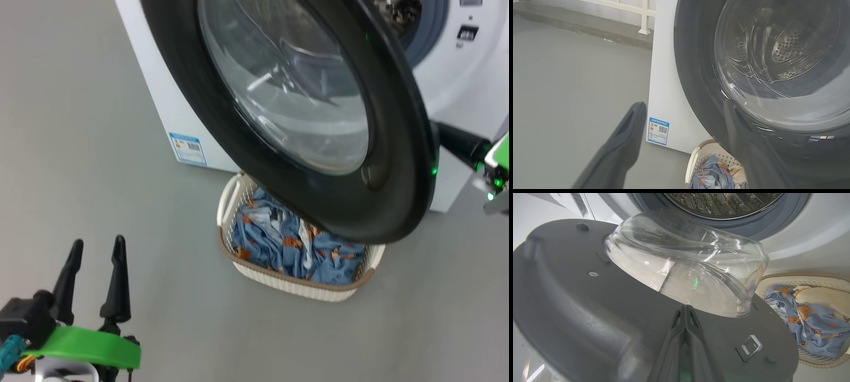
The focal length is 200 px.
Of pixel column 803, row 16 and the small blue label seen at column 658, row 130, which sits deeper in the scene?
small blue label seen at column 658, row 130
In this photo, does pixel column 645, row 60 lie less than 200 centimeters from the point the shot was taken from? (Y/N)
Y.
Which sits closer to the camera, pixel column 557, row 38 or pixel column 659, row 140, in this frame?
pixel column 659, row 140
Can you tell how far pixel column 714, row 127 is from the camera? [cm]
55.1
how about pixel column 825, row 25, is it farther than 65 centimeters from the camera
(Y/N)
N.
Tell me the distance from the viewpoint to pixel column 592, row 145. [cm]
69.1
